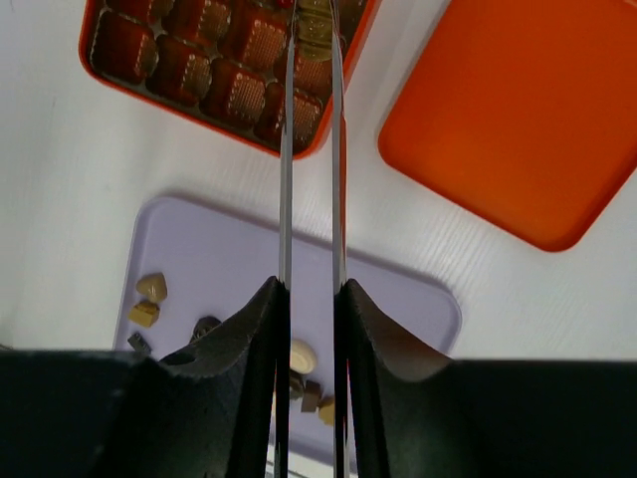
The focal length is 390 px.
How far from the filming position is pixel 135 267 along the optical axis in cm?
37.3

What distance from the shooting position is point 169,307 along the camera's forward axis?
381 millimetres

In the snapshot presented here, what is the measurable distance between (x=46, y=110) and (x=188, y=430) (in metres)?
0.40

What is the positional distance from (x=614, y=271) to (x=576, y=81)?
0.531 feet

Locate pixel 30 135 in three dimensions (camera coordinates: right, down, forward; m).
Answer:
(-0.266, -0.094, 0.354)

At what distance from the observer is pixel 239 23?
0.30m

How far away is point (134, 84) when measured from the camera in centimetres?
28.2

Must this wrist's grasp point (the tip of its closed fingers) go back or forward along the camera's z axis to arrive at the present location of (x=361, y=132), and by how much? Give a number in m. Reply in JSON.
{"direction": "forward", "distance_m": 0.172}

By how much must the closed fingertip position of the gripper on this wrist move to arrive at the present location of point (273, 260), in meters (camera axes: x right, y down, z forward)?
(-0.040, 0.002, 0.208)

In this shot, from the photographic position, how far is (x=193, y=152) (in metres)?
0.34

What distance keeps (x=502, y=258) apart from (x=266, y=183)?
8.47 inches

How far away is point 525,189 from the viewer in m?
0.32

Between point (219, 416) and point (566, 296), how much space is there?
0.37m

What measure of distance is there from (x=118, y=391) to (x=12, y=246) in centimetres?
45.6

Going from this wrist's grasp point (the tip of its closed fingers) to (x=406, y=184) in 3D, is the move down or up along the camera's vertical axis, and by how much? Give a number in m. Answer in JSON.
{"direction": "up", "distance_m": 0.063}

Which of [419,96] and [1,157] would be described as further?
[1,157]

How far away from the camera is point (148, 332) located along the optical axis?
391 millimetres

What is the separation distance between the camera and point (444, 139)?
315 mm

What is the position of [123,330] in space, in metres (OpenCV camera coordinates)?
(-0.199, 0.093, 0.393)

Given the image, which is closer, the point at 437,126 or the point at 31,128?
the point at 437,126

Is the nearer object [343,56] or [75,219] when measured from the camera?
[343,56]

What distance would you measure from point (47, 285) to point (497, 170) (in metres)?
0.44

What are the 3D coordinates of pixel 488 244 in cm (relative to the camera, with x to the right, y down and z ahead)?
(14.5, 0.5, 33.5)

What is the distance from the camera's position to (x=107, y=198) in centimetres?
36.2

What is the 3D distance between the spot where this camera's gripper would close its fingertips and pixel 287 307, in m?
0.01

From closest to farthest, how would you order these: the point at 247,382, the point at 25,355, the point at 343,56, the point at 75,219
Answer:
1. the point at 25,355
2. the point at 247,382
3. the point at 343,56
4. the point at 75,219

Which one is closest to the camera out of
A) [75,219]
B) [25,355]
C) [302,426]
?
[25,355]
